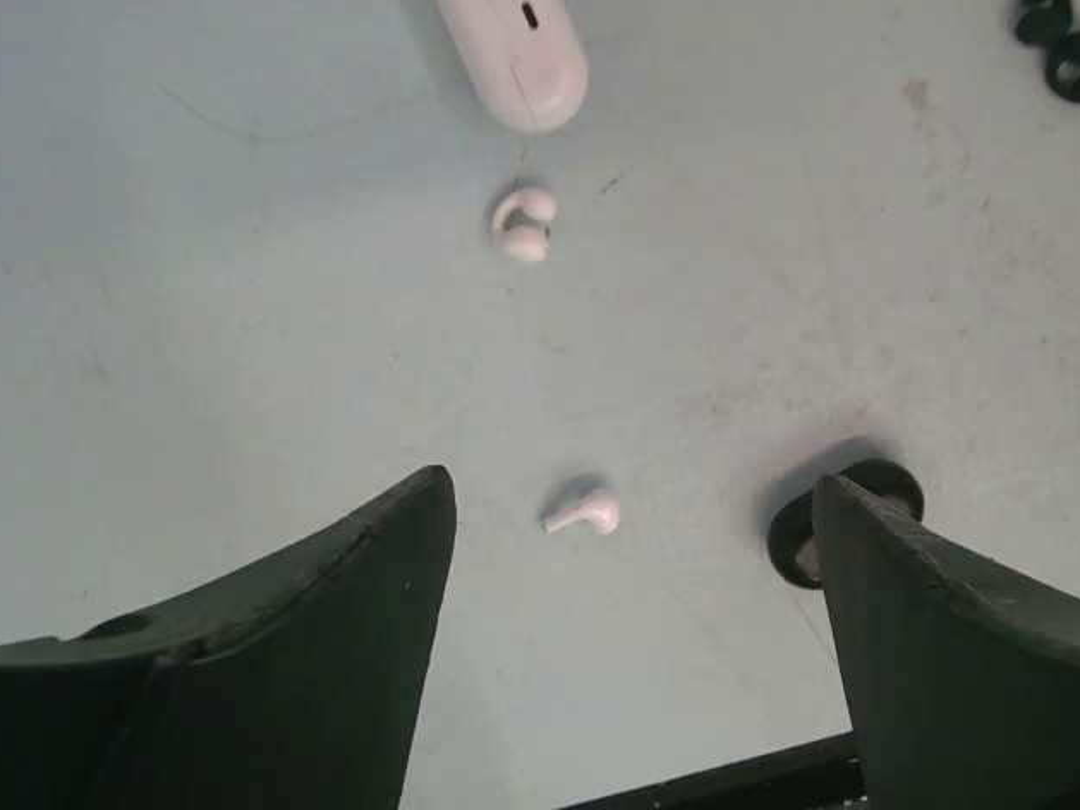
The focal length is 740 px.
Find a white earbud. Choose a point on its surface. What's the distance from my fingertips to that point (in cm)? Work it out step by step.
Where the fingertips would meet: at (626, 487), depth: about 14.9 cm
White earbud: at (519, 239), depth: about 27.0 cm
Ahead = object depth - fingertip depth = 27.0 - 14.9 = 12.1 cm
Right of the fingertips: about -4.1 cm
Down from the fingertips: about -7.6 cm
Distance = sqrt(ahead^2 + right^2 + down^2) = sqrt(12.1^2 + (-4.1)^2 + (-7.6)^2) = 14.9 cm
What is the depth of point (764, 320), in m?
0.295
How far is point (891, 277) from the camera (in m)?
0.296
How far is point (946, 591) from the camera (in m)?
0.090
